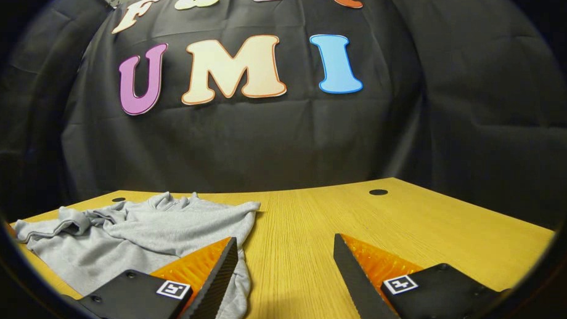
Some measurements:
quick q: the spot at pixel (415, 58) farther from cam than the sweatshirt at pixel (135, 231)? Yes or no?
Yes
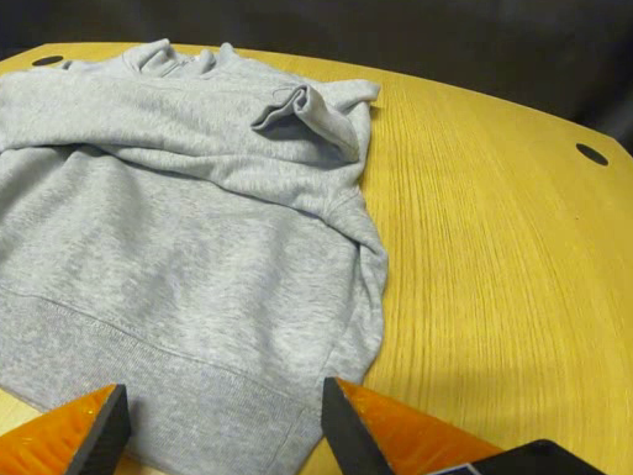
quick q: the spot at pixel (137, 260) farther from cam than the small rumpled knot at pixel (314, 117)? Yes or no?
No
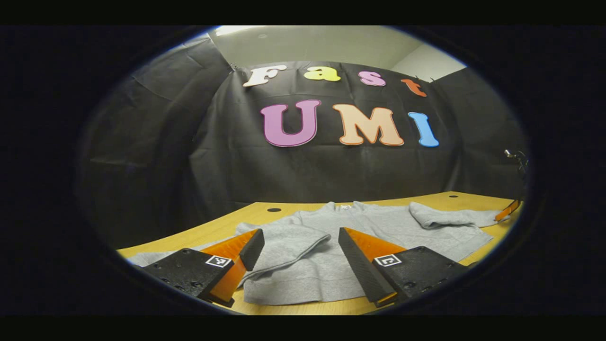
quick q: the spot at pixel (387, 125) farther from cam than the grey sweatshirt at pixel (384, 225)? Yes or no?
Yes
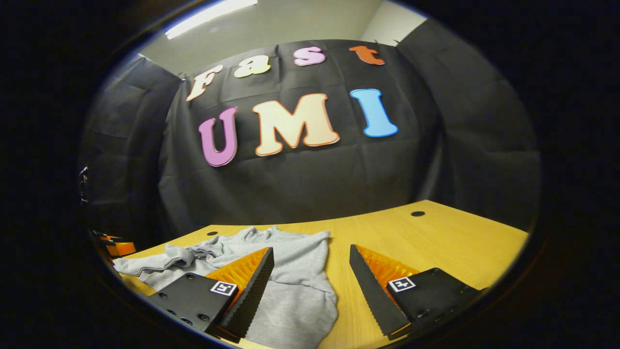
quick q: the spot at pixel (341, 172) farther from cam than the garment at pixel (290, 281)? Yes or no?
Yes
